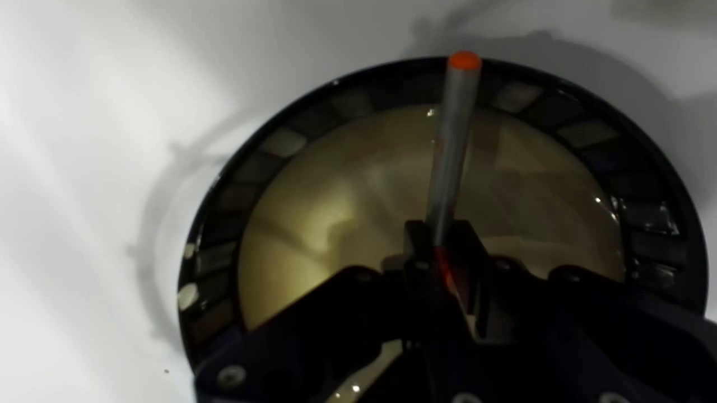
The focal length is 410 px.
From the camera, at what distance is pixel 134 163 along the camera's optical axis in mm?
197

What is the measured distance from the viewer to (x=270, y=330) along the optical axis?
9.7cm

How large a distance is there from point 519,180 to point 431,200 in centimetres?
5.0

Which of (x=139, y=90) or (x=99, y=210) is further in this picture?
(x=99, y=210)

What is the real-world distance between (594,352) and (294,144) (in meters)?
0.124

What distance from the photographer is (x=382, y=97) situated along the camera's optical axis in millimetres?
157

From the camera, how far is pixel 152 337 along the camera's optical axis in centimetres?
23.4

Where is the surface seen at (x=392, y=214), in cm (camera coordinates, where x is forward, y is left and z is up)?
(19.0, -1.4, -0.5)

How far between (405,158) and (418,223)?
0.111ft

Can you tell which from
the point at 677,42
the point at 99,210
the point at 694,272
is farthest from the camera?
the point at 99,210

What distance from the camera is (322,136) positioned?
0.174m

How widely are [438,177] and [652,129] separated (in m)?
0.122

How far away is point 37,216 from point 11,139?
0.039 m

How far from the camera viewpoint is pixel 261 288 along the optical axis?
0.626 feet

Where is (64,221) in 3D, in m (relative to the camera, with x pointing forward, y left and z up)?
(0.208, 0.151, -0.009)

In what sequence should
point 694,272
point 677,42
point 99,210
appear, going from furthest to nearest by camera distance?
point 99,210, point 677,42, point 694,272

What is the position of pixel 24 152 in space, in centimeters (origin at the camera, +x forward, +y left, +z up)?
(19.6, 16.0, 2.4)

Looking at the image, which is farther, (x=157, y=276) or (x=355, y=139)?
(x=157, y=276)

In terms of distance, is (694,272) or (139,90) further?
(139,90)

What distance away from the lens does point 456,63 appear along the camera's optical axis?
12.6 cm

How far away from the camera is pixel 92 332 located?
9.17 inches

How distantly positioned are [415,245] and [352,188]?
5.2 centimetres

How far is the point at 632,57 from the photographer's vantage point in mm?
183
